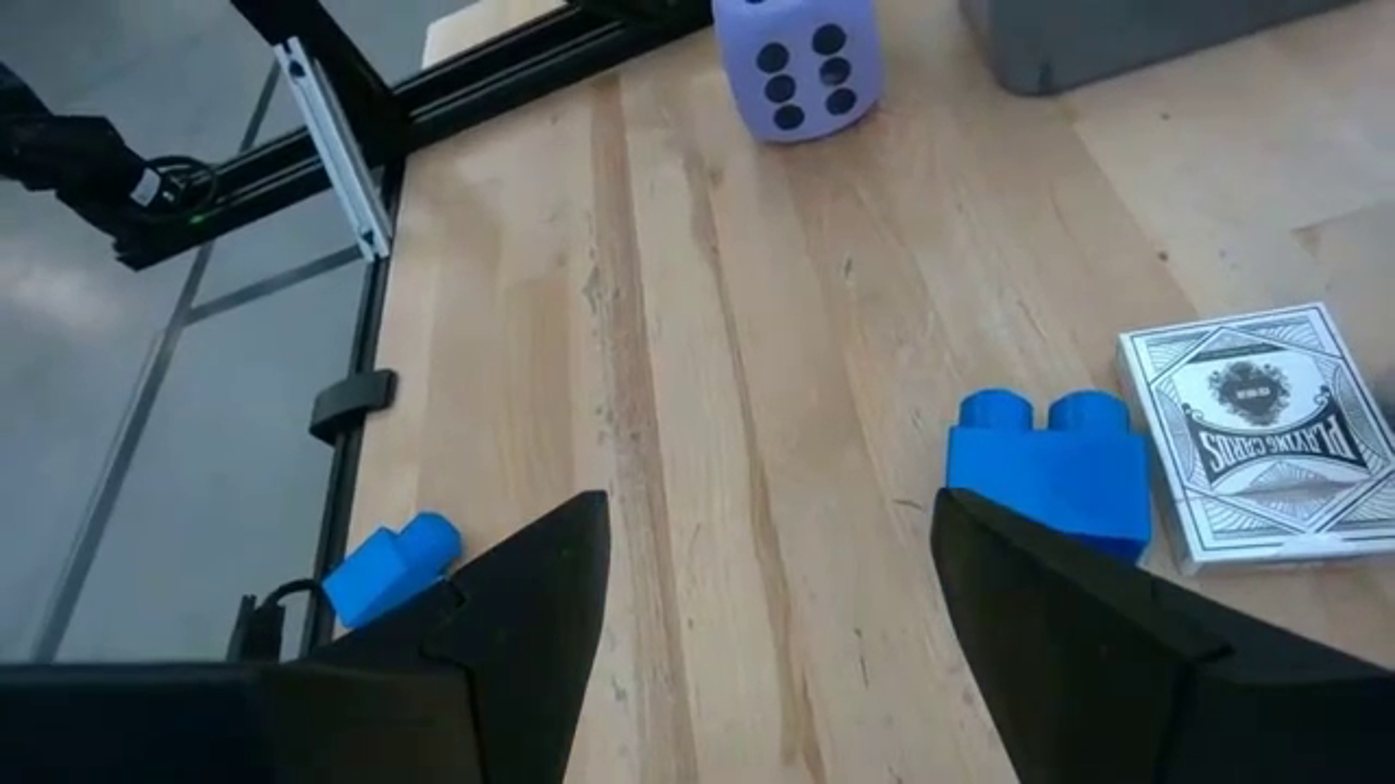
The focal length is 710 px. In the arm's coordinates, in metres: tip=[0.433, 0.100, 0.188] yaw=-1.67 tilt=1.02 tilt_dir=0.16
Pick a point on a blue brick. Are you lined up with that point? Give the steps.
Blue brick: at (1062, 471)
Going straight down, the gripper lands at: (926, 723)
Offset right in the picture ≈ 0.061 m
Offset up in the picture ≈ 0.070 m
Picture right, in the arm's axes = (cos(yaw), sin(yaw)) = (cos(-1.67), sin(-1.67)) = (-0.099, -0.995)
Picture up, in the arm's axes = (-sin(yaw), cos(yaw)) = (0.995, -0.099)
Move = offset right × picture right + offset up × picture up = 0.061 × (-0.099, -0.995) + 0.070 × (0.995, -0.099) = (0.064, -0.068) m
Goal = tip + move = (0.433, 0.100) + (0.064, -0.068) = (0.497, 0.032) m
Distance to move = √(0.064² + (-0.068)²) = 0.093 m
Lined up (within 0.02 m)? 0.093 ≥ 0.02, so no
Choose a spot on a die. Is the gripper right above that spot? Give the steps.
Die: at (801, 44)
Going straight down, the gripper lands at: (926, 723)
Offset right in the picture ≈ 0.001 m
Offset up in the picture ≈ 0.302 m
Picture right, in the arm's axes = (cos(yaw), sin(yaw)) = (cos(-1.67), sin(-1.67)) = (-0.099, -0.995)
Picture up, in the arm's axes = (-sin(yaw), cos(yaw)) = (0.995, -0.099)
Move = offset right × picture right + offset up × picture up = 0.001 × (-0.099, -0.995) + 0.302 × (0.995, -0.099) = (0.300, -0.031) m
Goal = tip + move = (0.433, 0.100) + (0.300, -0.031) = (0.733, 0.069) m
Distance to move = √(0.300² + (-0.031)²) = 0.302 m
Lined up (within 0.02 m)? 0.302 ≥ 0.02, so no
